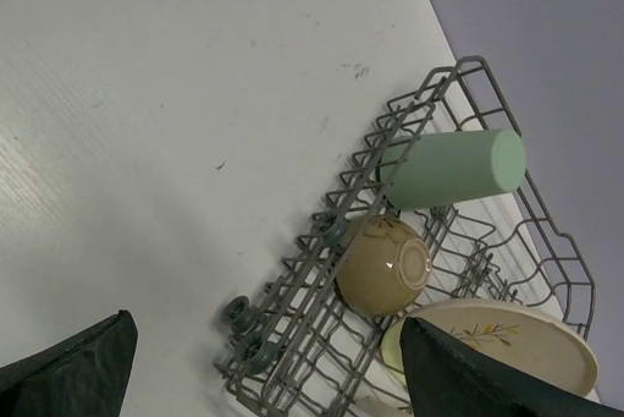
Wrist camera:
If the robot shifts sideways to the camera's right, does it go toward or away from the cream plate @ (522, 336)? Format: JSON
Answer: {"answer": "toward"}
In an upside-down mirrored copy of this picture, flipped only top to bottom, which half holds the part of the cream plate @ (522, 336): right or left? Format: JSON
Answer: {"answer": "right"}
